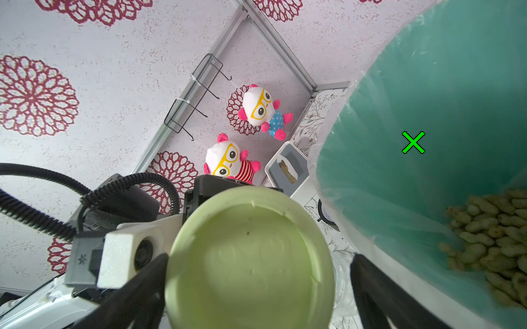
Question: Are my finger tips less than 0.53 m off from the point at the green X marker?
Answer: Yes.

